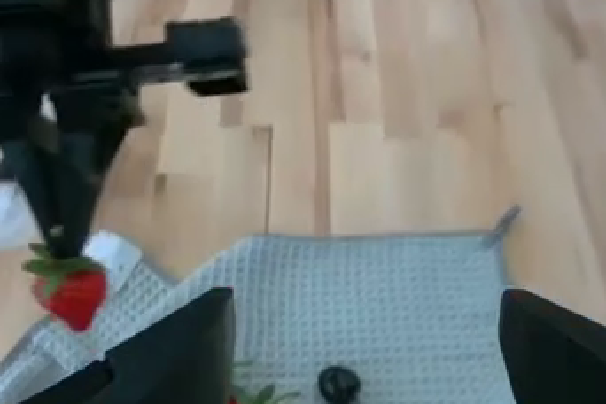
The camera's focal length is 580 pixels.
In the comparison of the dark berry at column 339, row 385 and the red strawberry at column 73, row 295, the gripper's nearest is the red strawberry.
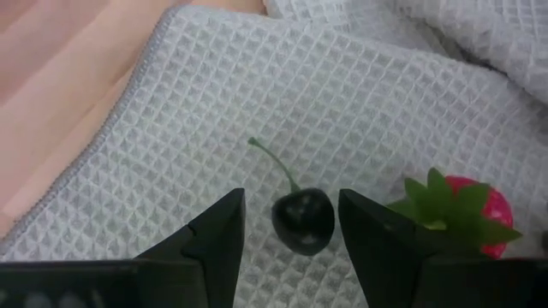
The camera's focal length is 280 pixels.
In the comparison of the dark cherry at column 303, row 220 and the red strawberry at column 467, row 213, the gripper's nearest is the dark cherry.
